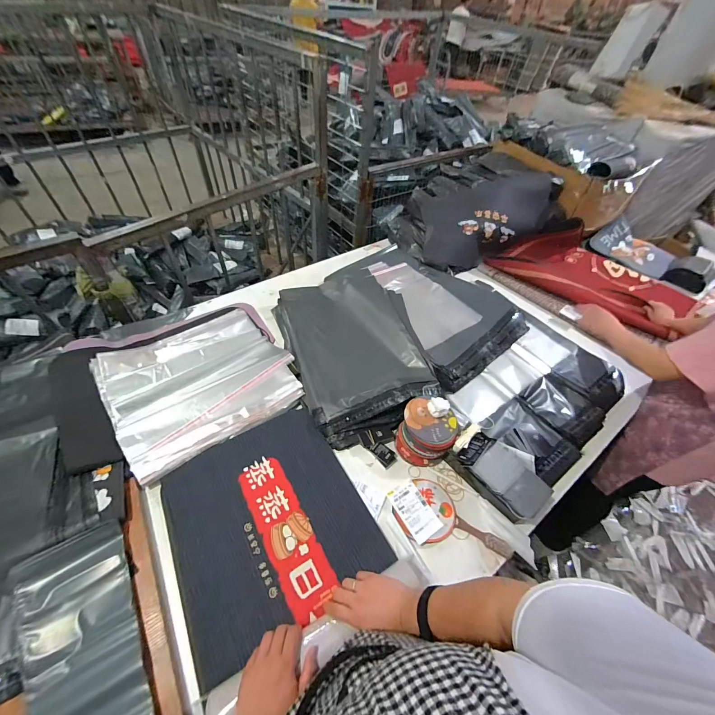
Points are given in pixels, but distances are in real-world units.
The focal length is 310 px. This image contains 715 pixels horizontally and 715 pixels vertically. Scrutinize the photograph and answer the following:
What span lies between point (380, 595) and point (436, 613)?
0.410 feet

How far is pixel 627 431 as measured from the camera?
1010 millimetres

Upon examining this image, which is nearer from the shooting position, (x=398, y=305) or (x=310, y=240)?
(x=398, y=305)

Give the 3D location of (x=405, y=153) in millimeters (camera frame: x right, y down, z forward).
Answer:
(316, -1339, 2062)

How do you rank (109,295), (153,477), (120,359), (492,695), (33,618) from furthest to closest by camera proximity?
(109,295)
(120,359)
(153,477)
(33,618)
(492,695)

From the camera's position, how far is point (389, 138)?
2189 millimetres

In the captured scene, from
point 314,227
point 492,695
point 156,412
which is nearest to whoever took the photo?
point 492,695

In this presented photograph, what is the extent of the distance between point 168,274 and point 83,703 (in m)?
2.007

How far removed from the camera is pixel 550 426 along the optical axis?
3.037ft

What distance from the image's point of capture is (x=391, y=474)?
0.816 metres

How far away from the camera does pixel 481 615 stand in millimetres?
402

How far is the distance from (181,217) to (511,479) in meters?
2.408

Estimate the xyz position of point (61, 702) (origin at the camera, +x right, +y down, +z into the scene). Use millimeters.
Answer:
(-486, 566, 515)

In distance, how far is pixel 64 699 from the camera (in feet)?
1.696

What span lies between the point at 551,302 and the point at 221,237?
2233 millimetres

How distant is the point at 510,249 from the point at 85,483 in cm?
178.9

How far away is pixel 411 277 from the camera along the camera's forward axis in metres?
1.329

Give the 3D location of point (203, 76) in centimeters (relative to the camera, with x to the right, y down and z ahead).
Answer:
(-86.7, -158.2, 177.1)

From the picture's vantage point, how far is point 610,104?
1.719m

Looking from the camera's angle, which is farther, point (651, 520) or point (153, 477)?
point (651, 520)

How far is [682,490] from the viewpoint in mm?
1628

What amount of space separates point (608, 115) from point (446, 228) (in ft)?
3.761

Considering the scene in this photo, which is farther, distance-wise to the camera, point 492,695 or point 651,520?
point 651,520
